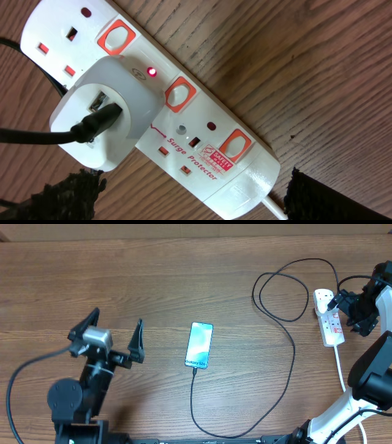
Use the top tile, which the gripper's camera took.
**What left-right shift would put the TCP in line with the socket seen at 202,140?**
0.006 meters to the right

**Move the jaws to point at the white adapter seen at 132,88: how far each way?**
0.032 meters to the left / 0.039 meters up

**What's the distance to the socket seen at 202,140 from the camera position?**
0.139 meters

